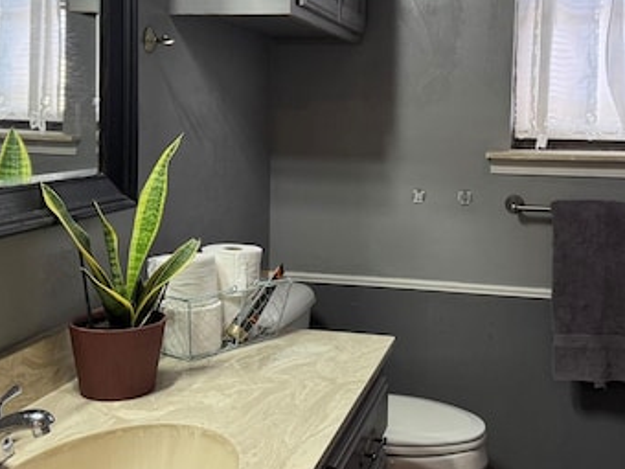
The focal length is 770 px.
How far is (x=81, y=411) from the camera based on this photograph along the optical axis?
135 cm

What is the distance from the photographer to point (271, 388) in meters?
1.45

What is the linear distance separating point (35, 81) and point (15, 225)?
0.27 metres

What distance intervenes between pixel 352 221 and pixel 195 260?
108cm

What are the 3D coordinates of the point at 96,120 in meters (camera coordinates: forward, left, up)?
(1.58, 0.44, 0.23)

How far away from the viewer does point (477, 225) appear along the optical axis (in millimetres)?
2516

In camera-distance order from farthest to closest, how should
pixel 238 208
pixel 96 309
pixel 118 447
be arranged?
pixel 238 208 → pixel 96 309 → pixel 118 447

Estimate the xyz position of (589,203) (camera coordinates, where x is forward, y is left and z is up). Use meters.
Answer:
(2.34, -0.85, 0.10)

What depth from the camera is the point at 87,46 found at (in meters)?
1.54

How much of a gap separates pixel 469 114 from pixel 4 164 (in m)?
1.56

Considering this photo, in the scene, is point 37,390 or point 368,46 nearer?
point 37,390

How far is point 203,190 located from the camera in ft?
6.86

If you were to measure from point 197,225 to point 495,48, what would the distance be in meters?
1.12

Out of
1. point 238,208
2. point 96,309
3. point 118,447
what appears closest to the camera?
point 118,447

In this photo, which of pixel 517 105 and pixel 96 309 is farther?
pixel 517 105

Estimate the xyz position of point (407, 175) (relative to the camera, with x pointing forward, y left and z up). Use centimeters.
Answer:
(256, -32, 20)

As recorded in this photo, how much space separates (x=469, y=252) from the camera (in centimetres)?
253

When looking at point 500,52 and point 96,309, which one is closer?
point 96,309

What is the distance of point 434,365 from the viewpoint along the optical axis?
2.62 m

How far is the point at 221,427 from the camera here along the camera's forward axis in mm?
1276

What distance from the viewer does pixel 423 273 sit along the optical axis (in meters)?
2.59

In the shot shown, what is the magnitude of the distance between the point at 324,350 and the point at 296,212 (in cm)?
104

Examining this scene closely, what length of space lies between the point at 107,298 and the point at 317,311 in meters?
1.34
